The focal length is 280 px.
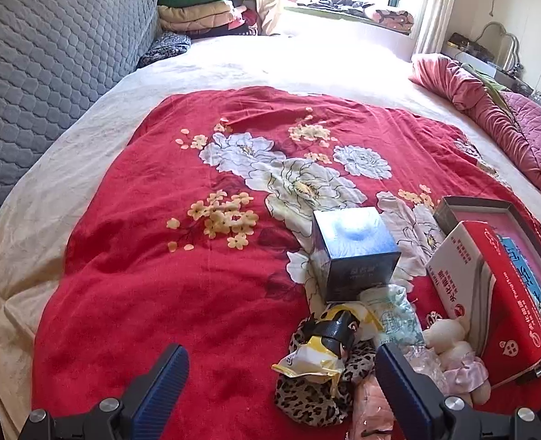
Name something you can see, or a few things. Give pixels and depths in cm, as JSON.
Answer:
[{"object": "rumpled red floral quilt", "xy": [178, 271], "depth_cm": 28.2}]

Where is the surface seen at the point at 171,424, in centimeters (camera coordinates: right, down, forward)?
(-8.7, 16.5, 17.6)

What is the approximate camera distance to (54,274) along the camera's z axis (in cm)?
27.6

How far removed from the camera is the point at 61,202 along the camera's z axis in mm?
358

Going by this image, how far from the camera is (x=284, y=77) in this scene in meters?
0.81

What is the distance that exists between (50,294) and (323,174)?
425 millimetres

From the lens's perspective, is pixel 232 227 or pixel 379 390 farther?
pixel 232 227

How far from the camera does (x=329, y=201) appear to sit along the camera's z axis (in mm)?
386

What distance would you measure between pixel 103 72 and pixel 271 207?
0.90 metres

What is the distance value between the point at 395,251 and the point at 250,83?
0.68 meters

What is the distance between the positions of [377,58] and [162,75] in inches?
45.63

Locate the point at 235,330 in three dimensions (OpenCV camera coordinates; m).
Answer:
(-0.035, 0.105, 0.251)

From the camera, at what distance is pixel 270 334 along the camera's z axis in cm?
25.0

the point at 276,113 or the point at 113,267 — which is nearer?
the point at 113,267

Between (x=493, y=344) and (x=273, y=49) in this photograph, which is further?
(x=273, y=49)

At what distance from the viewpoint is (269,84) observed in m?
0.75

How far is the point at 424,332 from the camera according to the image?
237mm

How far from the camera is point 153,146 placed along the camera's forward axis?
456 millimetres
